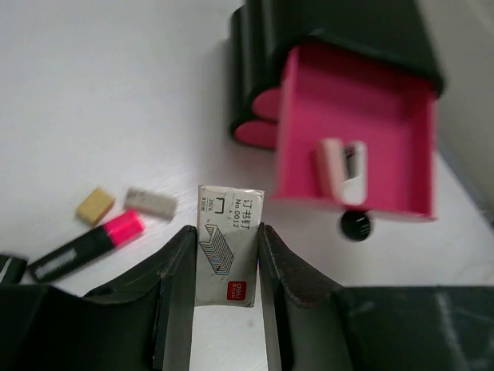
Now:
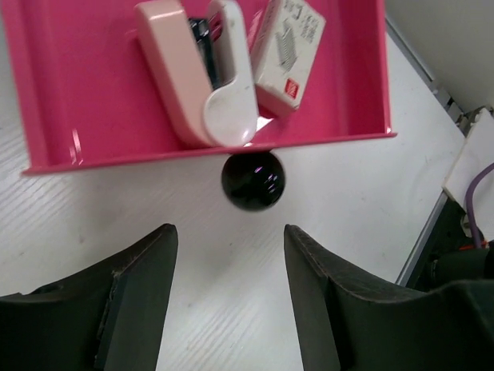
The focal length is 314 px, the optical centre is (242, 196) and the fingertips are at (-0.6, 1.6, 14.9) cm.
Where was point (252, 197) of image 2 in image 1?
[353, 232]
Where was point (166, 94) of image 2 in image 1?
[324, 177]
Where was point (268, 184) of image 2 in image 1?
[361, 229]
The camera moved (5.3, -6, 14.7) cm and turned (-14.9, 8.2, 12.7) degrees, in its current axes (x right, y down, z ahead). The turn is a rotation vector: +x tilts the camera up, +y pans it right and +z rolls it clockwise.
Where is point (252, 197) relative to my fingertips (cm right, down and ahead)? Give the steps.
In image 1: (353, 232)
Lens distortion: small
Without the rotation = (353, 232) rotated by (14.9, -8.2, -12.7) degrees = (302, 131)
Shift in y = 131 - 197 = -66 px
Pixels from centre = 131 - 196 = -65 px
Depth = (focal length * move down - pixels from centre * move ahead) / shift = (314 * (-6) - (-65) * 14.7) / (-66) = (-1884 - (-955.5)) / (-66) = -928.5 / (-66) = 14.1 cm
Right of the camera = (x - centre x) * depth / focal length = (252 - 242) * 14.1 / 314 = 0.4 cm
Down from the camera = (y - centre y) * depth / focal length = (197 - 196) * 14.1 / 314 = 0.0 cm
Offset = (right, down, depth) - fingertips = (0.4, 0.0, 14.1) - (-0.6, 1.6, 14.9) = (1.0, -1.6, -0.8) cm
Between the fingers? maybe
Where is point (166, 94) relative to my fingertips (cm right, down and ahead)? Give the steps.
In image 1: (324, 177)
Lens distortion: small
Without the rotation = (324, 177) rotated by (14.9, -8.2, -12.7) degrees = (265, 80)
Shift in x = 265 - 166 = 99 px
Pixels from centre = 265 - 242 = 23 px
Depth = (focal length * move right - pixels from centre * move ahead) / shift = (314 * 5.3 - 23 * 14.7) / 99 = (1664.2 - 338.1) / 99 = 1326.1 / 99 = 13.4 cm
Right of the camera = (x - centre x) * depth / focal length = (166 - 242) * 13.4 / 314 = -3.2 cm
Down from the camera = (y - centre y) * depth / focal length = (94 - 196) * 13.4 / 314 = -4.4 cm
Offset = (right, down, depth) - fingertips = (-3.2, -4.4, 13.4) - (-0.6, 1.6, 14.9) = (-2.6, -6.0, -1.5) cm
Between the fingers? no
